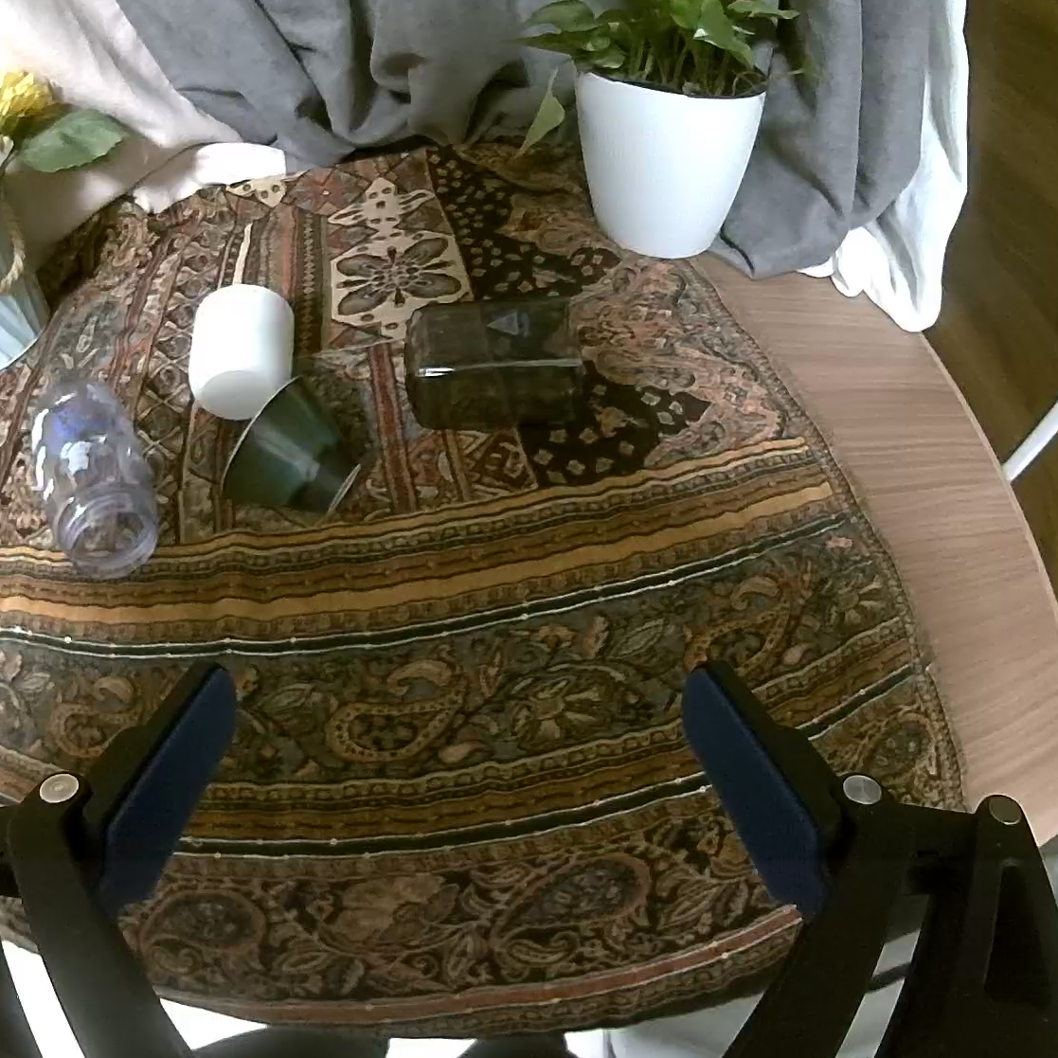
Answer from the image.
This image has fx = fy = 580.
### Which is more compact in actual size, the white plant pot @ (666, 157) or the dark green cup @ (293, 457)?
The dark green cup.

### In camera-relative terms, what left/right, up/down and forward/back movement carries the white plant pot @ (666, 157) to the position of the white cup @ (245, 324)?
Left by 10.6 inches; down by 5.1 inches; back by 0.4 inches.

### Toward which side of the frame must the green plant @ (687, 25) be moved to get to the white cup @ (245, 324)? Say left or right.
Left.

### Starting at the white cup @ (245, 324) in the picture, would you move down or up to reach the green plant?
Up.

### In this wrist-camera shot, is the green plant to the right or the left of the dark green cup @ (293, 457)?
Right.

### To get the green plant onto the dark green cup @ (293, 457), is the required image direction down or up?
Down.

